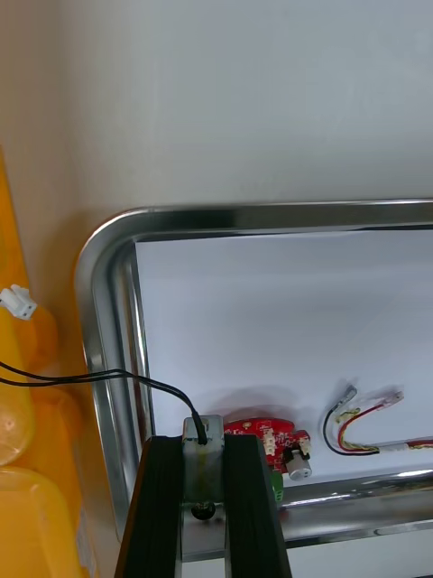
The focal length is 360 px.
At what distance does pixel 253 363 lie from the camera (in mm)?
231

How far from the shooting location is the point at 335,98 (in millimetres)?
178

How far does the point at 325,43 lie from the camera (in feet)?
0.553

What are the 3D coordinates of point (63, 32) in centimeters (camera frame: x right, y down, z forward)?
(-6.4, -11.0, 15.5)

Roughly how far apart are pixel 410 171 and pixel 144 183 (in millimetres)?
147

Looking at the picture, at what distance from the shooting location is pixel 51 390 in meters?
0.212

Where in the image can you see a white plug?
(18, 302)

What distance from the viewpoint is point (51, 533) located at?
17.4 centimetres

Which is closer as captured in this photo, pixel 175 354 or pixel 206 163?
pixel 206 163

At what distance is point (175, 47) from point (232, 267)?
112mm

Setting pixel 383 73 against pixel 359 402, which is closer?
pixel 383 73

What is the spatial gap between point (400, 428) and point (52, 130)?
307mm

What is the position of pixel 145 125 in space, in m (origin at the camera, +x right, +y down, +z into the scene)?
(-0.030, -0.076, 0.173)

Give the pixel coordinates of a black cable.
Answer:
[82,377]

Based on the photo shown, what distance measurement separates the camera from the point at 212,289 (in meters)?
0.207

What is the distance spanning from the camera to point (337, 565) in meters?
0.337

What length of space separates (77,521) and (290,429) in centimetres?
14.0

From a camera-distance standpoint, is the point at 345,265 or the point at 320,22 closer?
the point at 320,22

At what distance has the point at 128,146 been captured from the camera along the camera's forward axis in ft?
0.577
